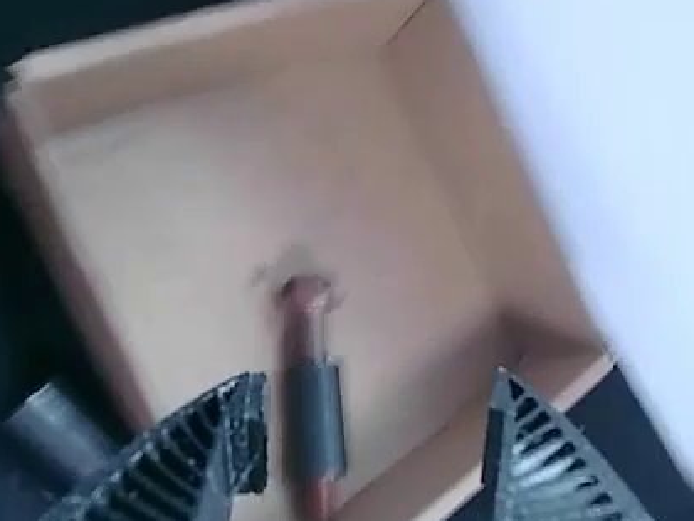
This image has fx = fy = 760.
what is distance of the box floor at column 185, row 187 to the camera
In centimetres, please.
About 24 centimeters.

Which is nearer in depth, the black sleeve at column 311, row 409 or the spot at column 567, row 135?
The black sleeve at column 311, row 409.

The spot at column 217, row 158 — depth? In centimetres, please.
About 25 centimeters.

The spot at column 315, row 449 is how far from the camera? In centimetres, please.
About 24 centimeters.

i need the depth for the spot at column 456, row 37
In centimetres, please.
About 28 centimeters.

